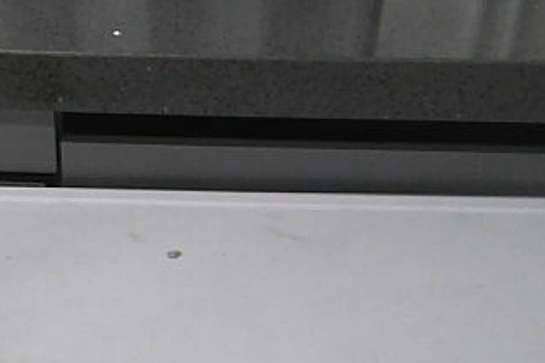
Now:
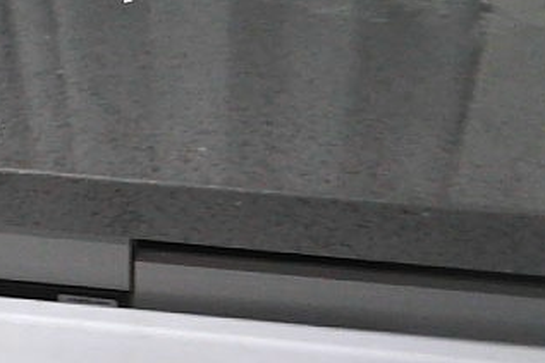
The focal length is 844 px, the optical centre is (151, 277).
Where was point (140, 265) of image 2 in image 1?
[65, 146]
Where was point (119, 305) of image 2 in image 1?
[47, 185]
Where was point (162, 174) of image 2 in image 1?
[79, 50]
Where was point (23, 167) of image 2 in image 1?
out of view
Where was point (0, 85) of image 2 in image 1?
out of view
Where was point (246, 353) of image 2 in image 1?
[164, 212]
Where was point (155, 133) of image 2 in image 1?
[73, 27]
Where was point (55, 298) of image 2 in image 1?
out of view
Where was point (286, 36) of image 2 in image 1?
out of view
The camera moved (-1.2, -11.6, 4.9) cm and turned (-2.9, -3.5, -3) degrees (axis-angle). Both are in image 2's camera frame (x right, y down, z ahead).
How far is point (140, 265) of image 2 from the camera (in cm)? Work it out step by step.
Match in image 1: (65, 146)
Lens distortion: small
Corrected for the turn = (65, 146) rotated by (2.9, 3.5, 3) degrees = (124, 99)
Disparity in y = 99 − 265 = -166 px
Pixels from centre = 99 − 277 = -178 px
Depth = (focal length × move down − pixels from centre × move ahead) / disparity = (844 × (-11.6) − (-178) × 4.9) / (-166) = (-9790.4 − (-872.2)) / (-166) = -8918.2 / (-166) = 53.7 cm
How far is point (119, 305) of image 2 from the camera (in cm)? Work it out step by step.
Match in image 1: (47, 185)
Lens distortion: small
Corrected for the turn = (47, 185) rotated by (2.9, 3.5, 3) degrees = (105, 138)
Disparity in y = 138 − 305 = -167 px
Pixels from centre = 138 − 277 = -139 px
Depth = (focal length × move down − pixels from centre × move ahead) / disparity = (844 × (-11.6) − (-139) × 4.9) / (-167) = (-9790.4 − (-681.1)) / (-167) = -9109.3 / (-167) = 54.5 cm
